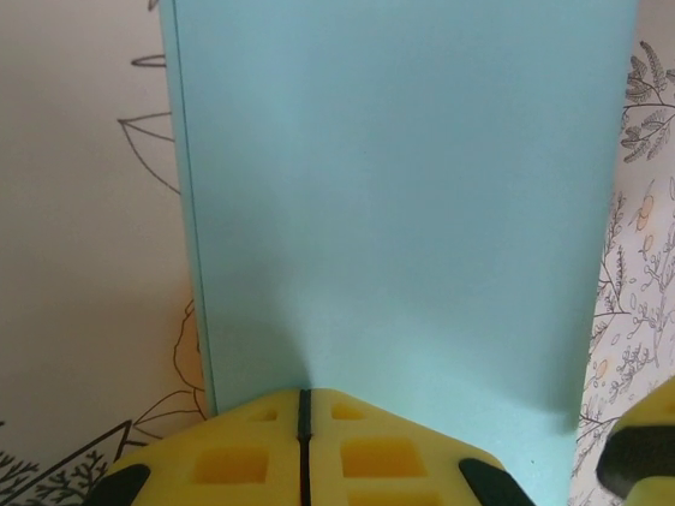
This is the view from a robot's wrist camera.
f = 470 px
The turquoise paper sheet located at (x=395, y=219) is positioned to the gripper's right.
The up/down move of the end effector in its own frame that lines it up with the turquoise paper sheet located at (x=395, y=219) is 3.6 centimeters up.
